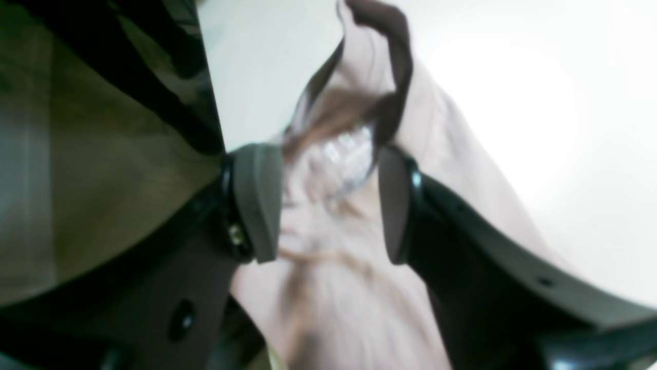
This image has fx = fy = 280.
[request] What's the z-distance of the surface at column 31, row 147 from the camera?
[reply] 107.9 cm
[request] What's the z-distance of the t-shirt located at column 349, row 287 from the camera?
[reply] 20.0 cm
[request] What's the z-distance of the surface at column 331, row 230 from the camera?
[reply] 21.1 cm
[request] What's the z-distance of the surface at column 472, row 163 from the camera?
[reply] 20.1 cm
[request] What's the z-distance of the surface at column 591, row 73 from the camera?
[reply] 19.9 cm
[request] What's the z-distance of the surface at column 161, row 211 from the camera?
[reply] 102.7 cm
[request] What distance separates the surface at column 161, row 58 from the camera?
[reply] 109.4 cm
